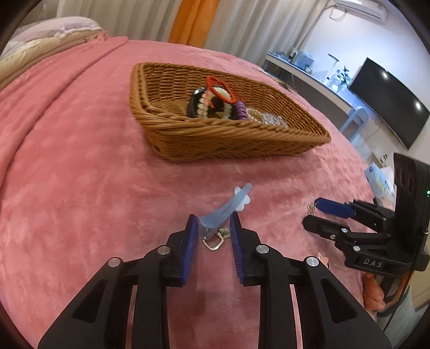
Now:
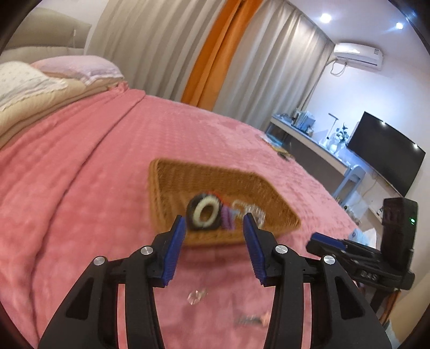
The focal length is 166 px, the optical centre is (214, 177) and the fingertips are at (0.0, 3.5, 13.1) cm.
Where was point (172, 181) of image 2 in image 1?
[165, 88]
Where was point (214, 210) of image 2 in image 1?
[226, 107]
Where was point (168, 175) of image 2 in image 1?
[159, 80]
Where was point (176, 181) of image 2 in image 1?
[170, 87]
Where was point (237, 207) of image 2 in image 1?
[252, 114]
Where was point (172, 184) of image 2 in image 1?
[165, 90]
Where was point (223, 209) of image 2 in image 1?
[238, 104]
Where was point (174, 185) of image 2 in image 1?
[167, 92]
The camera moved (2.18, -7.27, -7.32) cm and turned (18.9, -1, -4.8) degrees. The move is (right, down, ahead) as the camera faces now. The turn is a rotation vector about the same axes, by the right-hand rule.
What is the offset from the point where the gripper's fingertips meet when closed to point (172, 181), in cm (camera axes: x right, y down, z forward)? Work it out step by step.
Same point in image 1: (165, 88)
Lens distortion: too large to triangulate
Depth ≈ 33.0 cm
Right of the camera ≈ -8.5 cm
Down from the camera ≈ 0.8 cm
From the fingertips = (right, down, depth) − fingertips = (-8.5, 0.8, 33.0) − (0.0, 3.5, 13.1) = (-8.5, -2.7, 19.9) cm
Is that point where the fingertips would close? no
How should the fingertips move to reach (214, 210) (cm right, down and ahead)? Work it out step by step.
Same point in image 1: (226, 107)
Lens distortion: too large to triangulate
Depth ≈ 26.9 cm
Right of the camera = (x − centre x) × depth ÷ focal length = (214 − 214) × 26.9 ÷ 166 = 0.0 cm
Down from the camera = (y − centre y) × depth ÷ focal length = (210 − 177) × 26.9 ÷ 166 = 5.3 cm
From the fingertips = (right, down, depth) − fingertips = (0.0, 5.3, 26.9) − (0.0, 3.5, 13.1) = (0.0, 1.8, 13.8) cm
Is that point where the fingertips would close? no
